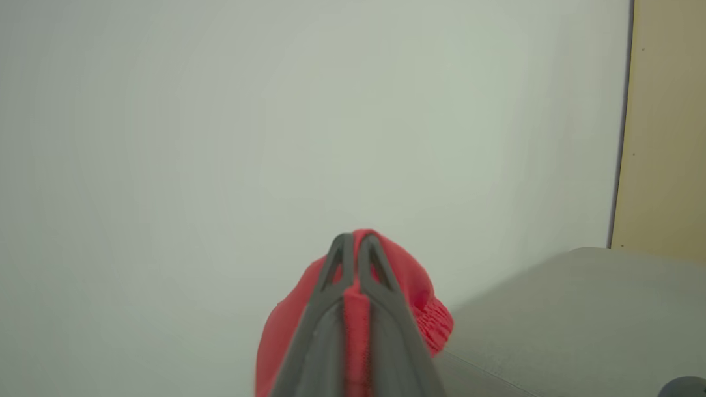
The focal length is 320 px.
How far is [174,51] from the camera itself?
0.388m

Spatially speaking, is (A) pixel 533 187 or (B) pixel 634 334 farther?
(A) pixel 533 187

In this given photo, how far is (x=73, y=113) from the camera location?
338 mm

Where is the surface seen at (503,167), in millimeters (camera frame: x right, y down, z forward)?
(417, -86, 866)

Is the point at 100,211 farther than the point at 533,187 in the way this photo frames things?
No

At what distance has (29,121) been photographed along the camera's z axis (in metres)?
0.316

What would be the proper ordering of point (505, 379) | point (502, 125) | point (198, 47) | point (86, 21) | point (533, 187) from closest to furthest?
point (86, 21) < point (198, 47) < point (505, 379) < point (502, 125) < point (533, 187)

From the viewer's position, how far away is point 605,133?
52.69 inches

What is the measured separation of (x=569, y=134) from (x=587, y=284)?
1.863ft

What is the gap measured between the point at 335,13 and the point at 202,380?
0.595 meters

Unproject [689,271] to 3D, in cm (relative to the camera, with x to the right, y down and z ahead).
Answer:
(99.7, 21.6, 86.8)

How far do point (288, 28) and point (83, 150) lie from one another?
311mm

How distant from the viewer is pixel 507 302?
73.0 cm

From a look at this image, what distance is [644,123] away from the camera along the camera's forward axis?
1.336 meters

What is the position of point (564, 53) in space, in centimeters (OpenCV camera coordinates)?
(72.0, -49.5, 103.7)

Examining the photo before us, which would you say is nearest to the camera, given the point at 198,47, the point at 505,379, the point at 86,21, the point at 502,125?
the point at 86,21

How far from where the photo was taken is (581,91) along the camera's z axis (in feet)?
3.675

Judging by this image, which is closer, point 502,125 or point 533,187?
point 502,125

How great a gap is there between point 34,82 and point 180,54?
15.0 centimetres

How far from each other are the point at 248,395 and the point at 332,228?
11.52 inches

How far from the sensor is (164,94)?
1.273 ft

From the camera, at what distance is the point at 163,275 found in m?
0.406

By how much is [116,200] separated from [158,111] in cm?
11.6
